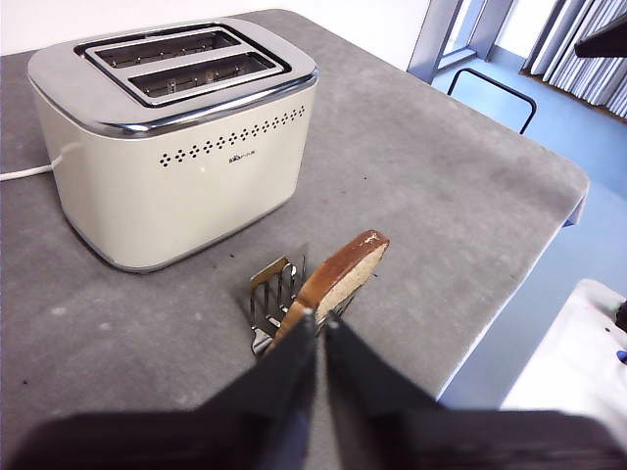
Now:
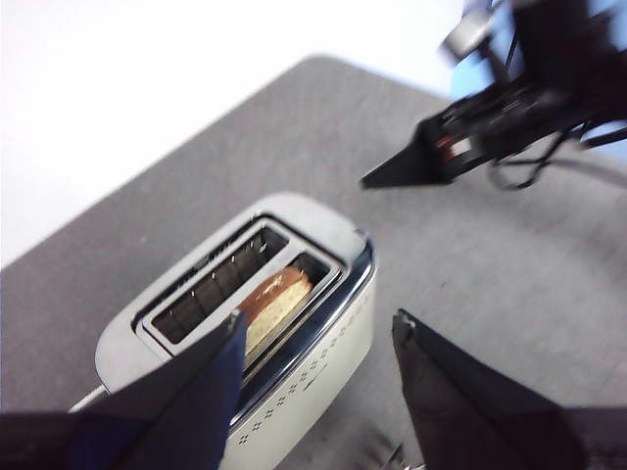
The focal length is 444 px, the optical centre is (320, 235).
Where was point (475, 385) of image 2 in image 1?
on the gripper
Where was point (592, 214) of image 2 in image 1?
[496, 162]
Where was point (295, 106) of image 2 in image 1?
hidden
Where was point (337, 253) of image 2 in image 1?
[285, 59]
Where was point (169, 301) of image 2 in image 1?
[115, 46]
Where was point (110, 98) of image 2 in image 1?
out of view
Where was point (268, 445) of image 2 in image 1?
[183, 206]
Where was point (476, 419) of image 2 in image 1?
on the gripper
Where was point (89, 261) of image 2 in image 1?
[16, 88]
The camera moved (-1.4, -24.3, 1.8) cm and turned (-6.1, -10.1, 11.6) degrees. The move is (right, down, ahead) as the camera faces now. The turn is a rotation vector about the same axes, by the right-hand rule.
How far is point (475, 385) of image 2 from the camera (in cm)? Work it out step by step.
Match in image 1: it moves with the camera, so can't triangulate
Depth by eye ≈ 8.7 cm
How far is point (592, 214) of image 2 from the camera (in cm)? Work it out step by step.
Match in image 1: (496, 162)
Lens distortion: small
Without the rotation = (496, 162) rotated by (6.1, 10.1, -11.6) degrees = (575, 57)
Disparity in y = 57 - 214 = -157 px
Pixels from centre = 57 - 235 = -178 px
Depth = (focal length · move down - pixels from centre · move ahead) / disparity = (444 · (-24.3) - (-178) · 1.8) / (-157) = (-10789.2 - (-320.4)) / (-157) = -10468.8 / (-157) = 66.7 cm
